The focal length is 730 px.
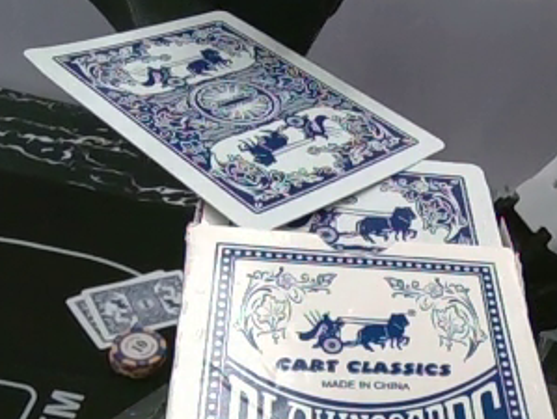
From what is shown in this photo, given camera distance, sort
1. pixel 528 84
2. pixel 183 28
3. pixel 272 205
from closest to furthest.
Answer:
pixel 272 205, pixel 183 28, pixel 528 84

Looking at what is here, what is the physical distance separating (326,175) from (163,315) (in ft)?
1.571

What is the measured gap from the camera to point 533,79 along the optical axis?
0.788m

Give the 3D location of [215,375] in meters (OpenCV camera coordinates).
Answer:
(-0.010, 0.027, 0.119)

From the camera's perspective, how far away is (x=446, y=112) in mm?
827

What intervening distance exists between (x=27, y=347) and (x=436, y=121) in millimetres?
498

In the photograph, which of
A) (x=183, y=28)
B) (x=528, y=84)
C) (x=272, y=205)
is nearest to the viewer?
(x=272, y=205)

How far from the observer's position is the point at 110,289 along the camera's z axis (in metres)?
0.638

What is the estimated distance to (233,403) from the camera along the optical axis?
0.114 meters

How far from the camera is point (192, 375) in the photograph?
4.66 inches

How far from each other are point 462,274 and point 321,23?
163 mm

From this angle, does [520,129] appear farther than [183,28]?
Yes

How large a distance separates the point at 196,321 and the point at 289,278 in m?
0.019

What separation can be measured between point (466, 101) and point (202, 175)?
2.309 ft

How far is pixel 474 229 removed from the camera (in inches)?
6.04

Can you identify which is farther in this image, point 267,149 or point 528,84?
point 528,84

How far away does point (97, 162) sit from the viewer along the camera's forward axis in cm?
78.5

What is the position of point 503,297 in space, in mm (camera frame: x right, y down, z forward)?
(42, 16, 133)

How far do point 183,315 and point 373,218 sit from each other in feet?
0.157

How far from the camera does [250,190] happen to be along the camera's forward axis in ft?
0.514

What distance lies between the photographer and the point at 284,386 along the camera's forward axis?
11.7 centimetres

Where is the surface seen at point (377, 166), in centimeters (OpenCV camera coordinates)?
(2.3, -1.0, 16.8)
